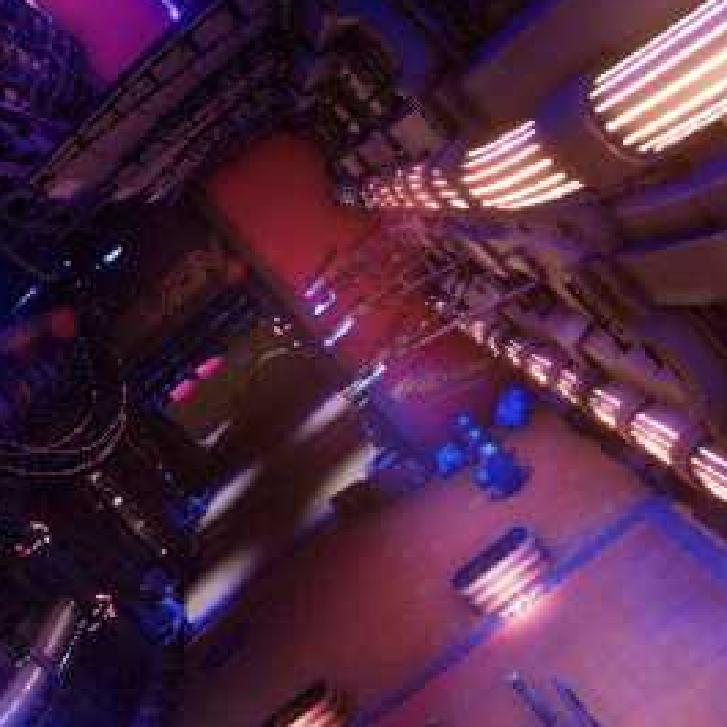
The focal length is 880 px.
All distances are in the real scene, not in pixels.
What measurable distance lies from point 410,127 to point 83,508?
103ft

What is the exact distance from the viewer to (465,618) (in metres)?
22.6

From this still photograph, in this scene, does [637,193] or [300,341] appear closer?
[637,193]

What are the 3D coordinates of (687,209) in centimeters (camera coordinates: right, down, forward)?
(271, -141, 852)

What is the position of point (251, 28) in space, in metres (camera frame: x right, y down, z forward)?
(-1.72, -5.03, 12.74)

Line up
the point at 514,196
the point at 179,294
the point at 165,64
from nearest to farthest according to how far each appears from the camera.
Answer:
the point at 514,196 → the point at 165,64 → the point at 179,294

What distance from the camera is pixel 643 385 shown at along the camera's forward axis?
13.7 meters

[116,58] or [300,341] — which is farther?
[300,341]

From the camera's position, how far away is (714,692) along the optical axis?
52.4 feet

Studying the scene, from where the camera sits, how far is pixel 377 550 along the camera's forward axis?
29381 mm

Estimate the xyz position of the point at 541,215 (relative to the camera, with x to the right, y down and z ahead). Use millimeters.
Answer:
(1708, -1570, 9597)

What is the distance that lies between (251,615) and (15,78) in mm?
20271

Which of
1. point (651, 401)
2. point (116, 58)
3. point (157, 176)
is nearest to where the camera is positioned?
point (651, 401)

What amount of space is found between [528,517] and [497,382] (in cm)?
721

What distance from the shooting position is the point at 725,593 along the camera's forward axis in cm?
1767

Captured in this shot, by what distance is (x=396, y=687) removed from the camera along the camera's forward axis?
2209 centimetres

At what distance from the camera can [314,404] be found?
5297 centimetres

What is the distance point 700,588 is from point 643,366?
22.3ft

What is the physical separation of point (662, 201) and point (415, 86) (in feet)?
8.82

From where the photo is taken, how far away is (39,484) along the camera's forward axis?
1433 inches

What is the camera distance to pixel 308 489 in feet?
131

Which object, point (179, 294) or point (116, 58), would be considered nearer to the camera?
point (116, 58)

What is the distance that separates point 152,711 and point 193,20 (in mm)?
25659
